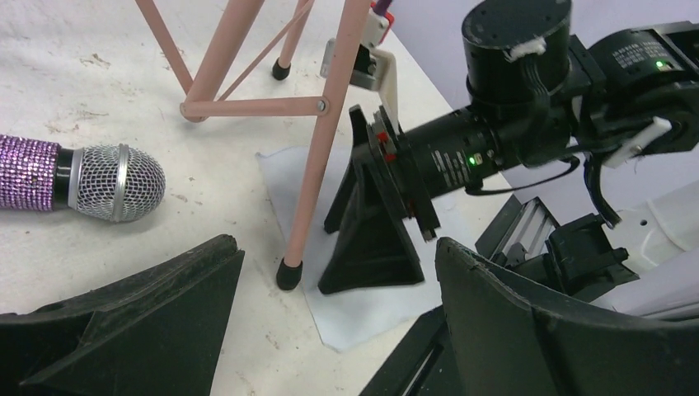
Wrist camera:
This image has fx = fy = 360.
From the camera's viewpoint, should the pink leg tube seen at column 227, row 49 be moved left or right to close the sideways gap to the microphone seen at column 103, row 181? left
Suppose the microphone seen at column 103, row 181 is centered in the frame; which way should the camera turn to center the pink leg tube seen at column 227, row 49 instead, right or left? right
